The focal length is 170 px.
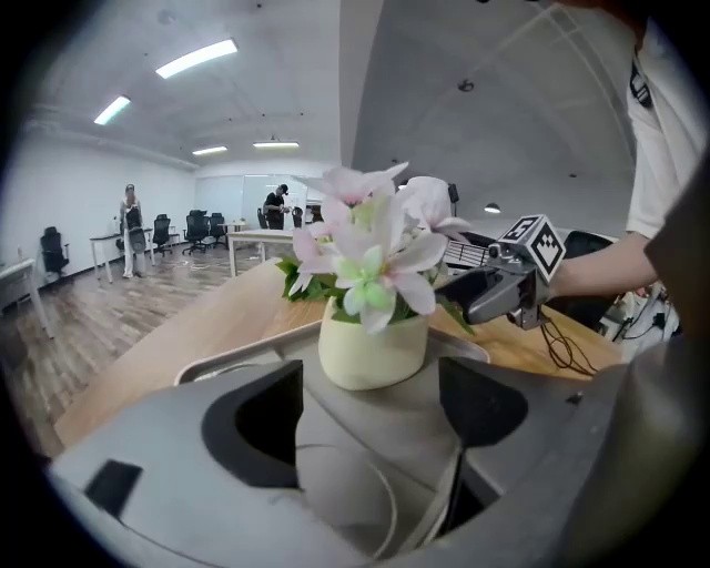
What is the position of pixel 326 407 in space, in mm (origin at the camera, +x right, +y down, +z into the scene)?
(-38, 134, 148)

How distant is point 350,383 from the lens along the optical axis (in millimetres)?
172

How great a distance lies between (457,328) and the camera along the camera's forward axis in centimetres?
33.9

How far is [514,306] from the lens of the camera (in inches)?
5.87

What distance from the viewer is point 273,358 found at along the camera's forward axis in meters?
0.202

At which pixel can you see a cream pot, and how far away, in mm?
[372,350], 166 mm

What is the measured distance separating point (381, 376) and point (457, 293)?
16.0cm

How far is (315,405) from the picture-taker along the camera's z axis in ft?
0.488

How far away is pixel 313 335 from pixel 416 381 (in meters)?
0.170

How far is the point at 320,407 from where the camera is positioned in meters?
0.147

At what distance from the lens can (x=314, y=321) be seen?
0.307 meters

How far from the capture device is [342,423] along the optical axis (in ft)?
0.438

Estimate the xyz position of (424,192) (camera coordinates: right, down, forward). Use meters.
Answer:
(0.192, -0.276, 0.473)

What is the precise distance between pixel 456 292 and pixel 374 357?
6.10 inches
